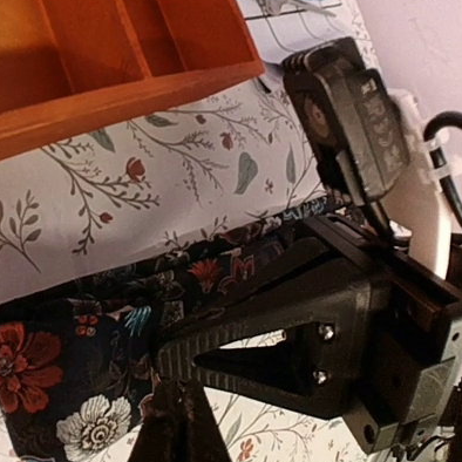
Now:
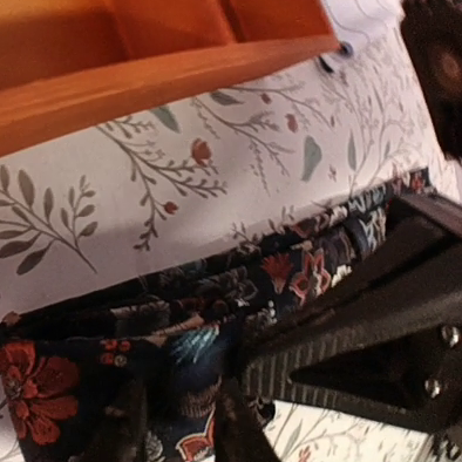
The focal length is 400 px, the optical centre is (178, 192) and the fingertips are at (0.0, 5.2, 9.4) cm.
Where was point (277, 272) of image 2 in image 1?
[205, 275]
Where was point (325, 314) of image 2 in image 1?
[219, 312]
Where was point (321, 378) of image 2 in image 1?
[224, 365]
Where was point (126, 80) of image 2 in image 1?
[51, 115]
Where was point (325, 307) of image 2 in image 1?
[221, 306]
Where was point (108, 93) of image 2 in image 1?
[37, 126]
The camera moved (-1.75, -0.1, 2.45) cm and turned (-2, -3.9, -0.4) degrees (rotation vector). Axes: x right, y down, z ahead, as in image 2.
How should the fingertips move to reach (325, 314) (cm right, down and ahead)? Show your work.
In image 1: (219, 312)
Lens distortion: too large to triangulate
Depth ≈ 10.4 cm
Right of the camera ≈ 4.1 cm
Down from the camera ≈ 3.4 cm
Offset = (right, down, depth) - fingertips = (4.1, 3.4, 10.4) - (0.0, 5.2, 9.4) = (4.1, -1.8, 1.0) cm
Between the fingers? no
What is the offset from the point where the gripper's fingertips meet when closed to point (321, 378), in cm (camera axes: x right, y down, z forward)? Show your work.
In image 1: (224, 365)
Lens distortion: too large to triangulate
Depth ≈ 11.0 cm
Right of the camera ≈ 4.4 cm
Down from the camera ≈ 5.8 cm
Offset = (right, down, depth) - fingertips = (4.4, 5.8, 11.0) - (0.0, 5.2, 9.4) = (4.4, 0.6, 1.6) cm
Between the fingers? maybe
